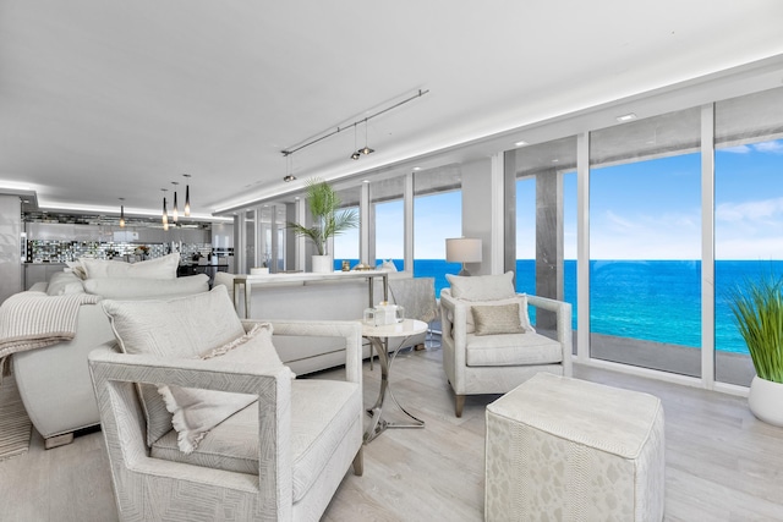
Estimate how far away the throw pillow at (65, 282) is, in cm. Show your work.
Opposite edges: (46, 290), (83, 286)
Physical size ≈ 24.6 cm
Size in pixels = √((83 − 46)² + (290 − 286)²) = 37 px
Focal length ≈ 350 px
Depth = focal length × physical size ÷ size in pixels = 350 × 24.6 ÷ 37 = 232.7 cm
